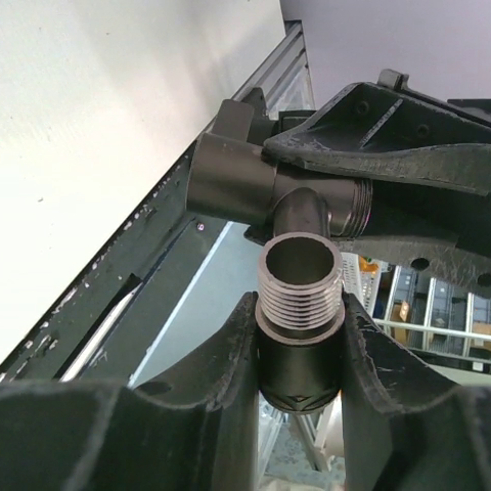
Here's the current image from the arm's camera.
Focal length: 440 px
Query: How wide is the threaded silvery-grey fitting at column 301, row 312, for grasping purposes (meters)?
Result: 0.021 meters
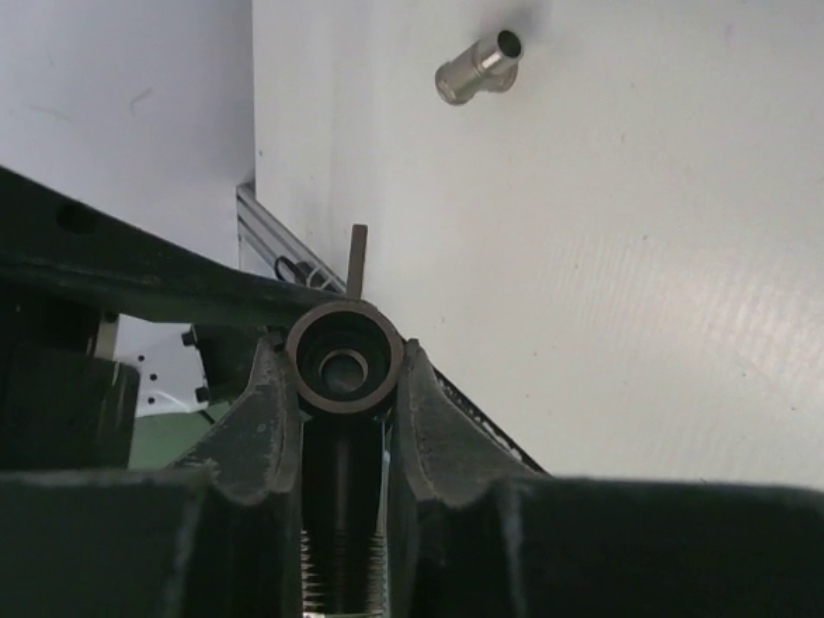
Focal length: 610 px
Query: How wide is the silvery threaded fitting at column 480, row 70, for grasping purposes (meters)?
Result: 0.026 meters
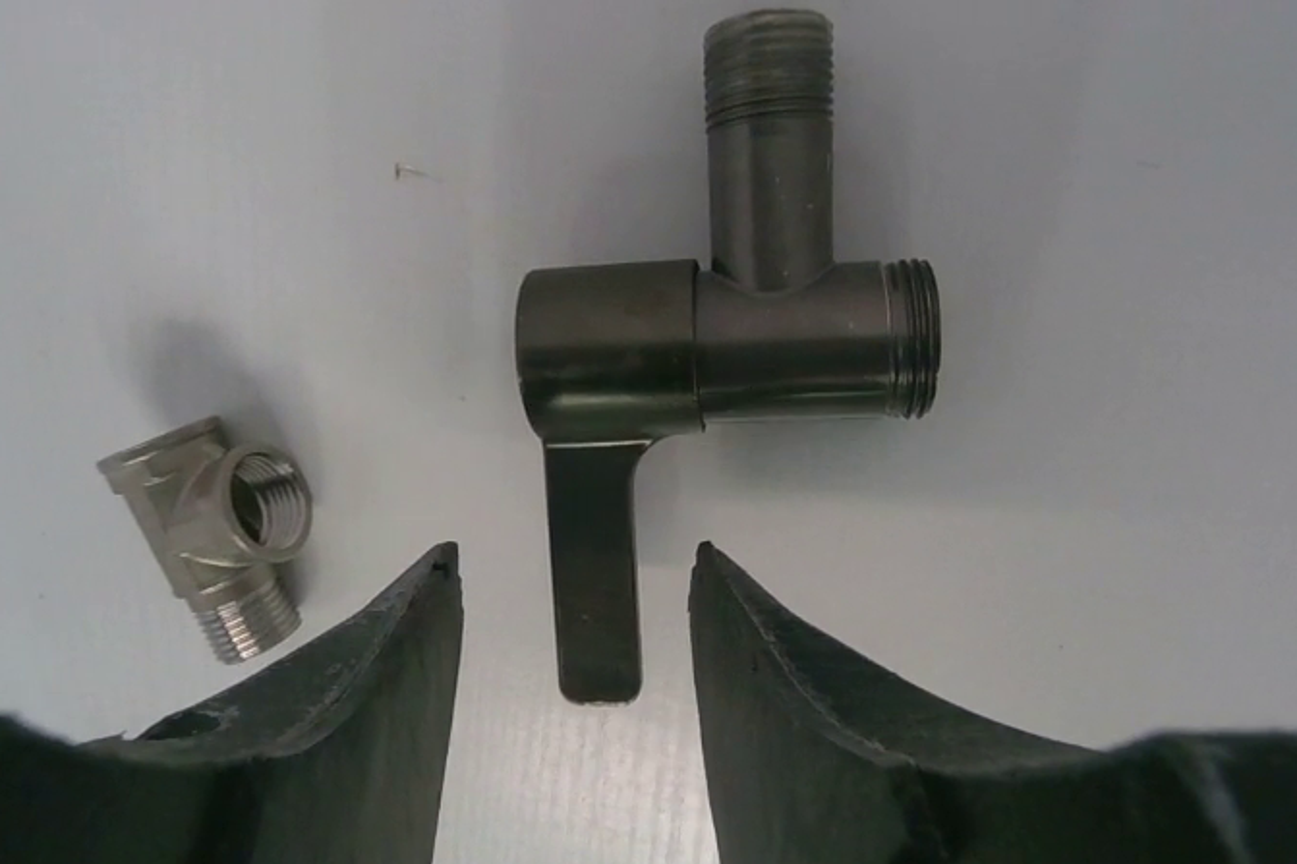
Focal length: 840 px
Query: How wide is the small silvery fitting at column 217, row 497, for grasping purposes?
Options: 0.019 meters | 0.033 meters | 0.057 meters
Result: 0.033 meters
